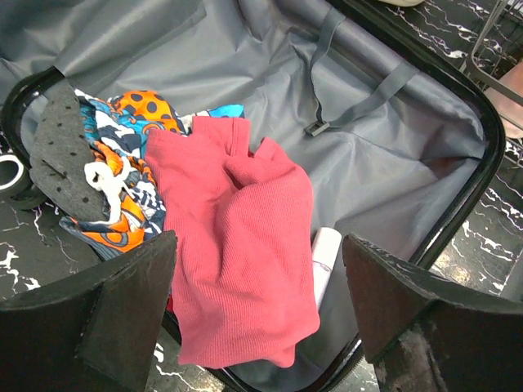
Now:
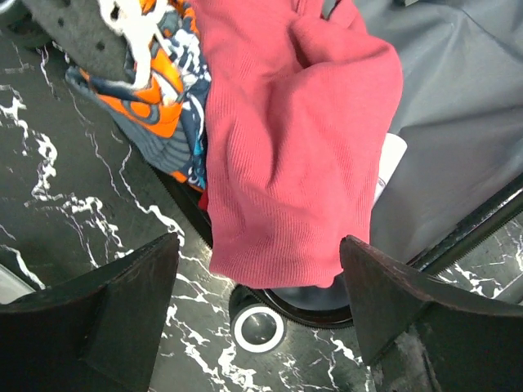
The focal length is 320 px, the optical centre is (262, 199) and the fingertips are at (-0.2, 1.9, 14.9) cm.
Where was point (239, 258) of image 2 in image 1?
[201, 343]
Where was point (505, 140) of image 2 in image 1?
[408, 215]
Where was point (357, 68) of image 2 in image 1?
[275, 184]
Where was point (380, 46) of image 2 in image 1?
[290, 167]
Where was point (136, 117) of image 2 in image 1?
[111, 243]
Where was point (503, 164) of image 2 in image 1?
[411, 233]
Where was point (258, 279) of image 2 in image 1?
[218, 358]
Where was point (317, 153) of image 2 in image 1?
[254, 250]
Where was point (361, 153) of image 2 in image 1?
[292, 244]
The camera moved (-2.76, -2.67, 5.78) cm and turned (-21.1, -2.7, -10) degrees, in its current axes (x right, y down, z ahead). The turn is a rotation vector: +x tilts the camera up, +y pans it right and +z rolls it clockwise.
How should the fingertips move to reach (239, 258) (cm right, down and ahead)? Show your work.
Same point in image 1: (201, 343)
Lens distortion: small
Corrected for the turn = (201, 343) rotated by (21.1, 2.7, 10) degrees = (209, 206)
Parallax in y = 206 - 258 = -52 px
Pixels from centre = 206 - 199 = 7 px
Depth = (focal length * move down - pixels from centre * move ahead) / parallax = (320 * (-2.67) - 7 * 5.78) / (-52) = (-854.4 - 40.46) / (-52) = -894.86 / (-52) = 17.2 cm
Right of the camera = (x - centre x) * depth / focal length = (239 - 262) * 17.2 / 320 = -1.2 cm
Down from the camera = (y - centre y) * depth / focal length = (258 - 199) * 17.2 / 320 = 3.2 cm
Offset = (right, down, depth) - fingertips = (-1.2, 3.2, 17.2) - (-0.2, 1.9, 14.9) = (-1.0, 1.3, 2.3) cm
If I closed now, would that point be between the fingertips? no
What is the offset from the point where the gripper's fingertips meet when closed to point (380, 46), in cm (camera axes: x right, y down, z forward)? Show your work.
Same point in image 1: (290, 167)
Lens distortion: small
Corrected for the turn = (290, 167) rotated by (21.1, 2.7, 10) degrees = (326, 45)
Parallax in x = 326 - 380 = -54 px
Pixels from centre = 326 - 262 = 64 px
Depth = (focal length * move right - pixels from centre * move ahead) / parallax = (320 * (-2.76) - 64 * 5.78) / (-54) = (-883.2 - 369.92) / (-54) = -1253.12 / (-54) = 23.2 cm
Right of the camera = (x - centre x) * depth / focal length = (380 - 262) * 23.2 / 320 = 8.6 cm
Down from the camera = (y - centre y) * depth / focal length = (46 - 199) * 23.2 / 320 = -11.1 cm
Offset = (right, down, depth) - fingertips = (8.6, -11.1, 23.2) - (-0.2, 1.9, 14.9) = (8.8, -13.0, 8.3) cm
If I closed now, would that point be between the fingertips? no
